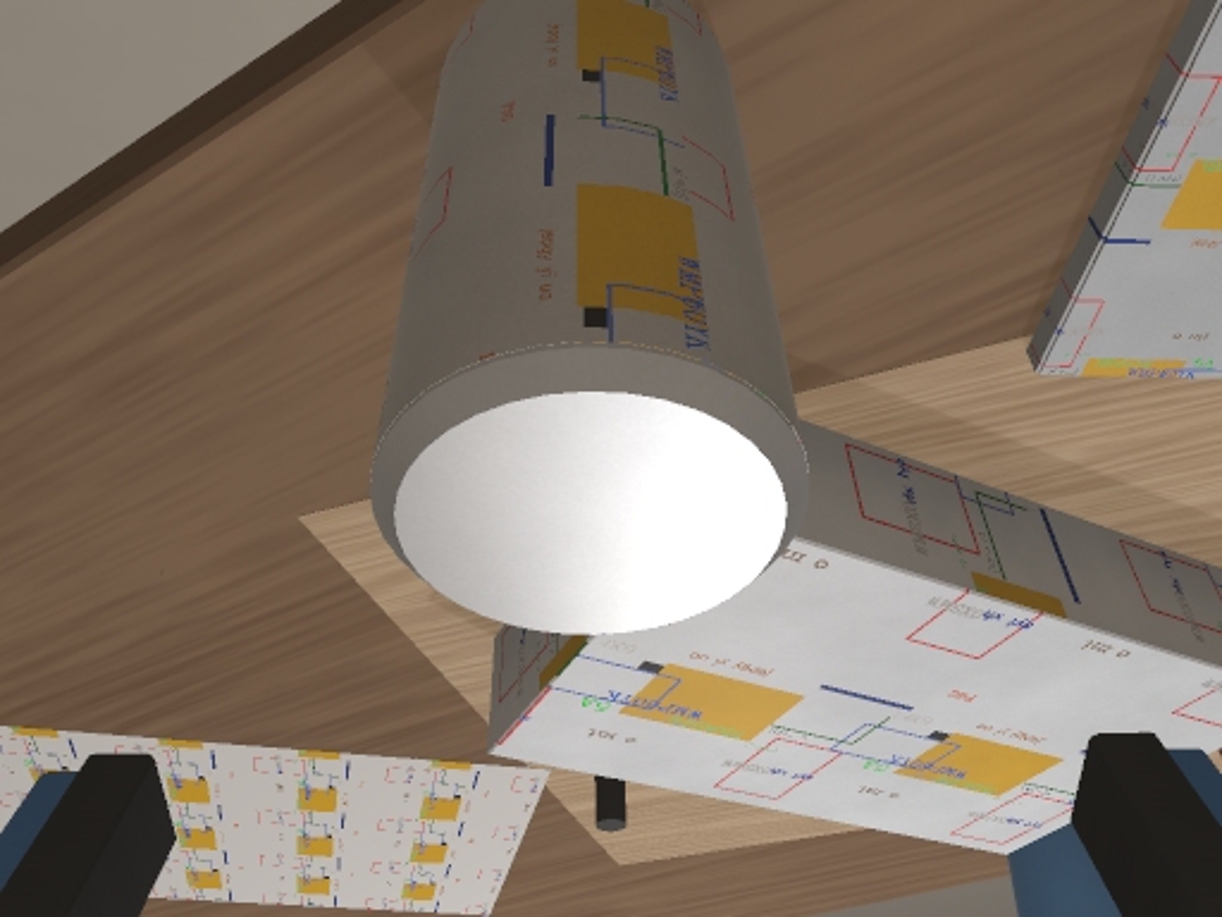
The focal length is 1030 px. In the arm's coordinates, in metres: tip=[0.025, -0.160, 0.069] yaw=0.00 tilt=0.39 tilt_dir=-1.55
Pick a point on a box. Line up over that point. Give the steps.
Box: pixel (891, 662)
Going straight down, the gripper lands at: (613, 508)
Error right in the image ≈ 0.087 m
Error up in the image ≈ -0.171 m
Image right, in the arm's axes = (cos(yaw), sin(yaw)) = (cos(0.00), sin(0.00)) = (1.000, 0.000)
Image up, in the arm's axes = (-sin(yaw), cos(yaw)) = (0.000, 1.000)
Move = error right * image right + error up * image up = 0.087 * (1.000, 0.000) + (-0.171) * (0.000, 1.000) = (0.087, -0.171) m
Goal = tip + move = (0.025, -0.160) + (0.087, -0.171) = (0.112, -0.331) m
Distance to move = sqrt(0.087^2 + (-0.171)^2) = 0.192 m
Lined up before the move (within 0.02 m)? 0.192 >= 0.02, so no
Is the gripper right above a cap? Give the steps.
Cap: pixel (609, 803)
Going straight down, the gripper lands at: (613, 508)
Error right in the image ≈ -0.004 m
Error up in the image ≈ -0.339 m
Image right, in the arm's axes = (cos(yaw), sin(yaw)) = (cos(0.00), sin(0.00)) = (1.000, 0.000)
Image up, in the arm's axes = (-sin(yaw), cos(yaw)) = (0.000, 1.000)
Move = error right * image right + error up * image up = -0.004 * (1.000, 0.000) + (-0.339) * (0.000, 1.000) = (-0.004, -0.339) m
Goal = tip + move = (0.025, -0.160) + (-0.004, -0.339) = (0.021, -0.499) m
Distance to move = sqrt((-0.004)^2 + (-0.339)^2) = 0.339 m
Lined up (within 0.02 m)? 0.339 >= 0.02, so no
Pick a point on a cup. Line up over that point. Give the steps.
Cup: pixel (1058, 879)
Going straight down, the gripper lands at: (613, 508)
Error right in the image ≈ 0.203 m
Error up in the image ≈ -0.373 m
Image right, in the arm's axes = (cos(yaw), sin(yaw)) = (cos(0.00), sin(0.00)) = (1.000, 0.000)
Image up, in the arm's axes = (-sin(yaw), cos(yaw)) = (0.000, 1.000)
Move = error right * image right + error up * image up = 0.203 * (1.000, 0.000) + (-0.373) * (0.000, 1.000) = (0.203, -0.373) m
Goal = tip + move = (0.025, -0.160) + (0.203, -0.373) = (0.228, -0.533) m
Distance to move = sqrt(0.203^2 + (-0.373)^2) = 0.425 m
Lined up before the move (within 0.02 m)? 0.425 >= 0.02, so no
